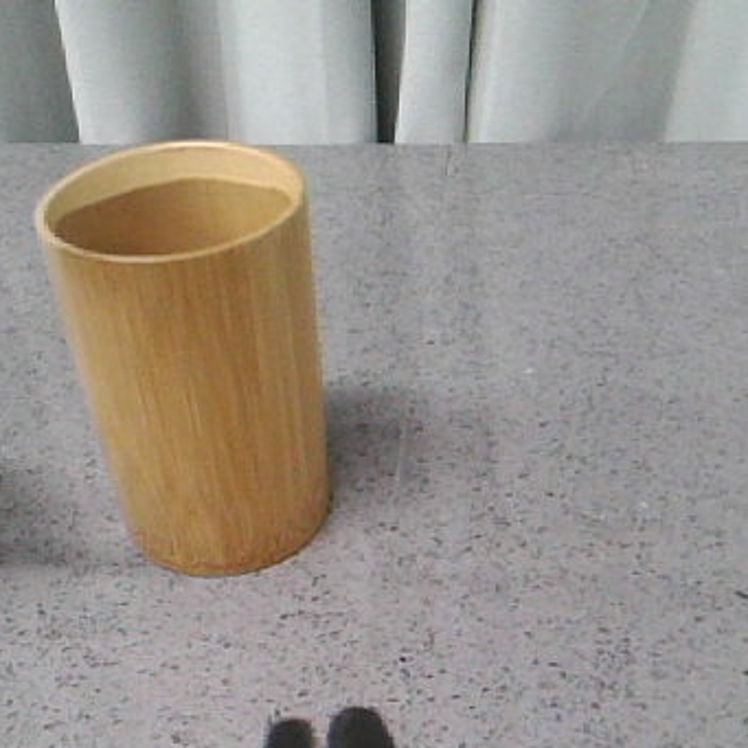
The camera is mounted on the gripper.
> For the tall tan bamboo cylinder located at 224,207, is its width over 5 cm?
Yes
